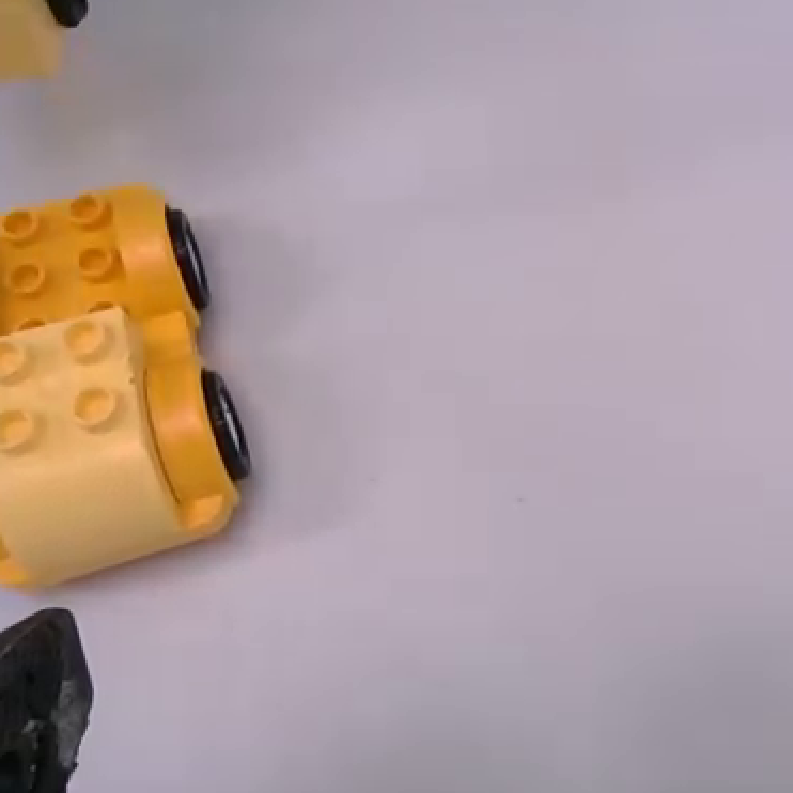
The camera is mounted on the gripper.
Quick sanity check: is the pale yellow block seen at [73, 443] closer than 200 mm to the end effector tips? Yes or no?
yes

